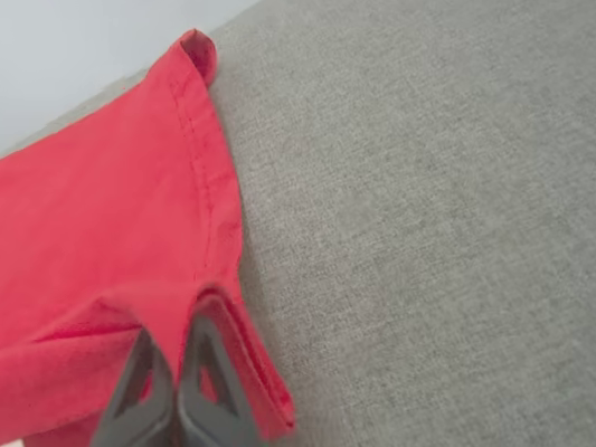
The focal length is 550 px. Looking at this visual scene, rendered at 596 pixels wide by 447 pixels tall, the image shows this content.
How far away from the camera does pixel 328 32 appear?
295mm

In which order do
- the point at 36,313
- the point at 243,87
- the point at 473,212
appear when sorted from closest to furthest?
the point at 473,212
the point at 36,313
the point at 243,87

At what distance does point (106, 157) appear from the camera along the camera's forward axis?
0.274 metres

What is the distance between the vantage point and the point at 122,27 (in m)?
0.508

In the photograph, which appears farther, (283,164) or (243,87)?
(243,87)

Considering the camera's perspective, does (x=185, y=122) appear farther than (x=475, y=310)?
Yes

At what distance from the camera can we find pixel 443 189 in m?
0.189

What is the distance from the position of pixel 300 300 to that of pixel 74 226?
0.415 feet

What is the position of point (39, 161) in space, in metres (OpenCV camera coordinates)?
(-0.150, -0.038, 0.308)

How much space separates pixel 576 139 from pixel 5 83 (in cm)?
49.3

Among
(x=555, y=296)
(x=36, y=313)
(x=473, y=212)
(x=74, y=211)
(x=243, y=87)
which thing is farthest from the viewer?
(x=243, y=87)

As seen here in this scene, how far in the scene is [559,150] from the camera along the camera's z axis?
0.187 metres

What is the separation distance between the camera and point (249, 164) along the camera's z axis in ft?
0.769

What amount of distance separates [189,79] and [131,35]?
27.3 cm

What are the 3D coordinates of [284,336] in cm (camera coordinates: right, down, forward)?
(-0.4, 3.4, 16.5)

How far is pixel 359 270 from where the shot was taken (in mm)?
175

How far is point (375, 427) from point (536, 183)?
0.090m

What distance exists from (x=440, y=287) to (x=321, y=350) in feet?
0.122

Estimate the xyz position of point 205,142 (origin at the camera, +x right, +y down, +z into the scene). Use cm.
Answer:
(-4.1, -3.6, 24.6)

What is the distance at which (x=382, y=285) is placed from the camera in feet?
0.552

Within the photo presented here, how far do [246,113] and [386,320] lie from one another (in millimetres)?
142

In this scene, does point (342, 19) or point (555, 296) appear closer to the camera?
point (555, 296)

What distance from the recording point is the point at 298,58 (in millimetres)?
288
